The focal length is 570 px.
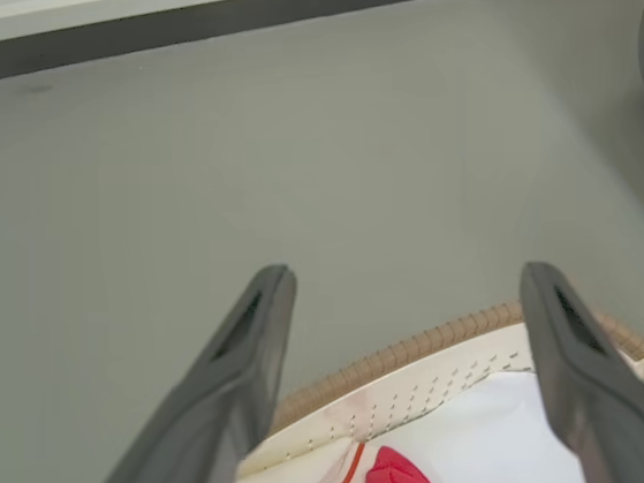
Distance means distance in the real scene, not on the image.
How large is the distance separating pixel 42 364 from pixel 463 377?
0.260m

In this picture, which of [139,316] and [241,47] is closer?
[139,316]

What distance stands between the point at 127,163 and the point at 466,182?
0.268 m

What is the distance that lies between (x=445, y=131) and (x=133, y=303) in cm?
28.2

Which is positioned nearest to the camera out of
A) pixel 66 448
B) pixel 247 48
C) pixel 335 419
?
pixel 335 419

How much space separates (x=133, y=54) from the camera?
49.6 cm

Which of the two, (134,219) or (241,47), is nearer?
(134,219)

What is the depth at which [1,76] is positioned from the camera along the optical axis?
0.472 metres

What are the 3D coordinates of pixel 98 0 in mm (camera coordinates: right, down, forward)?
(-185, -199, 470)

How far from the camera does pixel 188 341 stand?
1.276 feet

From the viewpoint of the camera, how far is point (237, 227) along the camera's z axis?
428mm

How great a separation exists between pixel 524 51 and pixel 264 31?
25.6cm

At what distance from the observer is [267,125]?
1.548ft

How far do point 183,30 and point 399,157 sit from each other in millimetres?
226

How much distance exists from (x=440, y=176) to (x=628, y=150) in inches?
7.35

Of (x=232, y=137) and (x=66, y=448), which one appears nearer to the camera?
(x=66, y=448)

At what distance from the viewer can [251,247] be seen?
0.421 m

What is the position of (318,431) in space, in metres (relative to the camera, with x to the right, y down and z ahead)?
(-0.002, 0.087, 0.269)

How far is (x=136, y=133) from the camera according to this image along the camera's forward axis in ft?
1.505

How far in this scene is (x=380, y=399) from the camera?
0.277 m

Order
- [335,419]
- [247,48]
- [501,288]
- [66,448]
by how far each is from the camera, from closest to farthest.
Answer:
[335,419] < [66,448] < [501,288] < [247,48]

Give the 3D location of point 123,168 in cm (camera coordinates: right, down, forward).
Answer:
(-15.0, -5.6, 44.3)

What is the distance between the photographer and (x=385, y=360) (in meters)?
0.260
